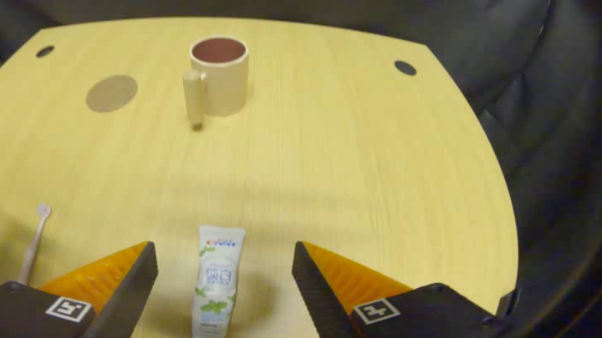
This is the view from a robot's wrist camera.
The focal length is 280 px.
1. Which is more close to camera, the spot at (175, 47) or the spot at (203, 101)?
The spot at (203, 101)
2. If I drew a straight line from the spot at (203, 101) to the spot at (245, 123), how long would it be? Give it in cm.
7.2 centimeters
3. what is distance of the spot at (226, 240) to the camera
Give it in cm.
25.7 centimeters
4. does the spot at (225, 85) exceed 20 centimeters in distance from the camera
Yes
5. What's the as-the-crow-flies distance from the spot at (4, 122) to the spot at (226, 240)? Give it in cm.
46.6 centimeters
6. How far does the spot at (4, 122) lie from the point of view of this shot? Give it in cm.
24.6 centimeters
